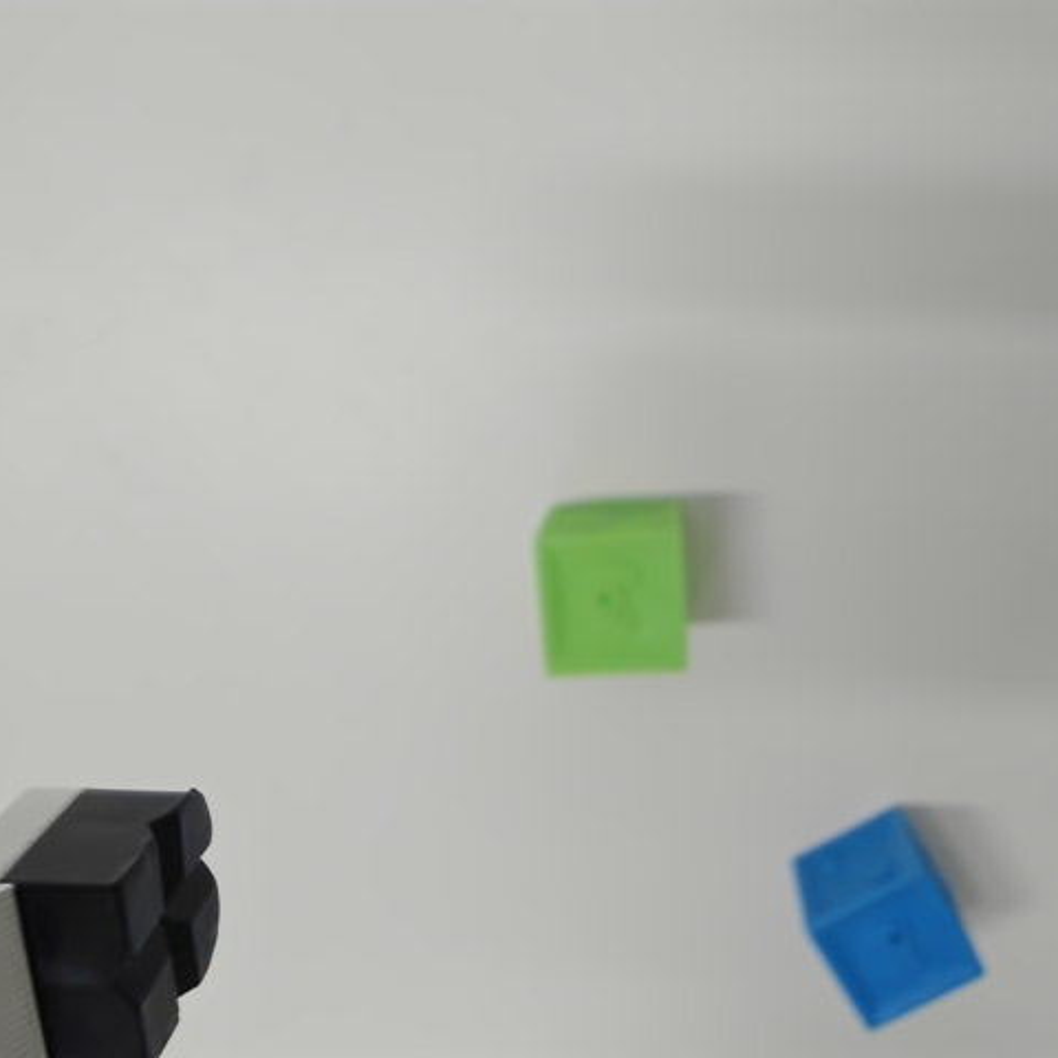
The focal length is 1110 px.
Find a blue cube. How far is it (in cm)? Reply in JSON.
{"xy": [889, 918], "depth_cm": 44.1}
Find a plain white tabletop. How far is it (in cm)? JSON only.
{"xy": [287, 331], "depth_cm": 43.9}
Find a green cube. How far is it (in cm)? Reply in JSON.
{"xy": [613, 587], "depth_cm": 41.3}
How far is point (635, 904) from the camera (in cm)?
49.9
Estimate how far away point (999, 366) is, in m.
0.440
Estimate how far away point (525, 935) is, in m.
0.503
